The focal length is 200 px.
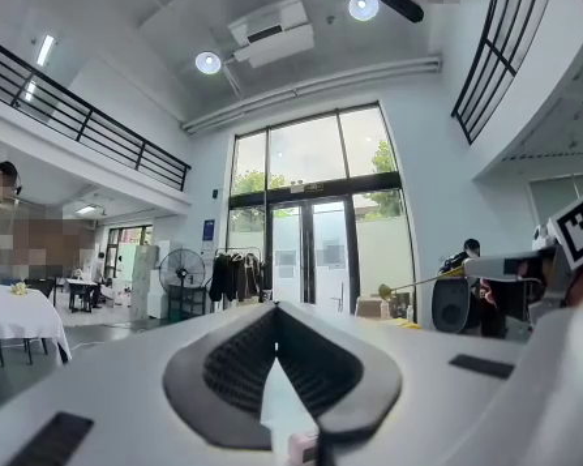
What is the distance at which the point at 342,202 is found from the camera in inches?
142.13

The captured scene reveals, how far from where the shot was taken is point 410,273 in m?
3.092

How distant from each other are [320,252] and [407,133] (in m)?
2.761

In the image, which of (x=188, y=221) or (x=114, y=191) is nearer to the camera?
(x=114, y=191)

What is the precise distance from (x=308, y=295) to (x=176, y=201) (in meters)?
3.433

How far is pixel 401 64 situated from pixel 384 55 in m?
0.769

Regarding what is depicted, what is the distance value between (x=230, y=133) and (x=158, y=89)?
2139 mm

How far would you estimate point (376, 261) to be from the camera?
129.65 inches

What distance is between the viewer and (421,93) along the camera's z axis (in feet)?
10.199

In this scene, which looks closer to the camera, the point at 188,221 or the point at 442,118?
the point at 442,118

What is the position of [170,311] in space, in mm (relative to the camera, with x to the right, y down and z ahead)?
(-2415, 1672, 3520)

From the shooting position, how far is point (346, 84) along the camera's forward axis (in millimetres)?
3324

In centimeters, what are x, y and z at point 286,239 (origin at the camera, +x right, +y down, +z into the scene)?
(-10.0, 12.9, 382.6)

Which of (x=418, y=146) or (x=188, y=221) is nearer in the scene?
(x=418, y=146)

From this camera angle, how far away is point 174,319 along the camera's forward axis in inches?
130.30

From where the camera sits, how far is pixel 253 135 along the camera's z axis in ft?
14.601

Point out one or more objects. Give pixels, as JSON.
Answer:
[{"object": "spoon", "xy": [385, 291]}]

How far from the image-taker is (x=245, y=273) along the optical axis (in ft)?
11.019
